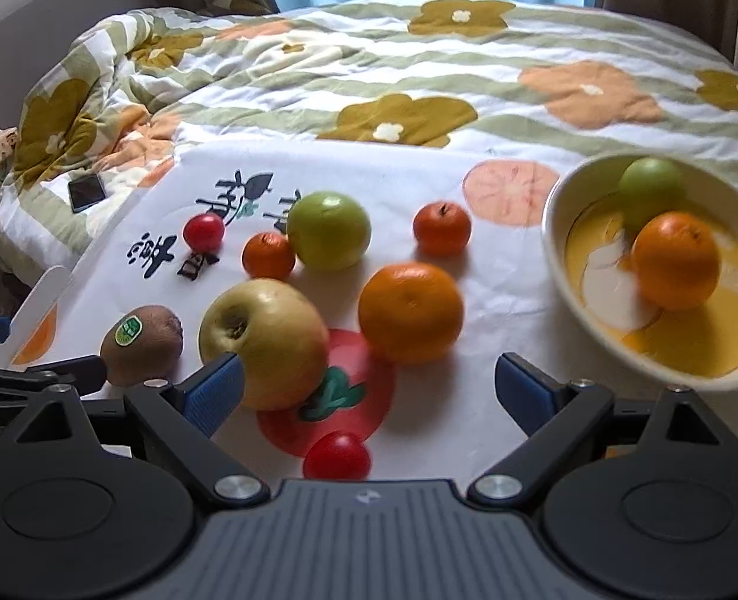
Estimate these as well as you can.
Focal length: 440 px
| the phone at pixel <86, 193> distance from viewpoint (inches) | 30.2 |
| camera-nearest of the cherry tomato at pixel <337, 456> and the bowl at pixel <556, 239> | cherry tomato |
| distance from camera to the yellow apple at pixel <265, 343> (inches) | 8.3 |
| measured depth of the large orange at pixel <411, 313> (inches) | 8.9 |
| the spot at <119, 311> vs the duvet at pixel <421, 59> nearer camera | spot at <119, 311> |
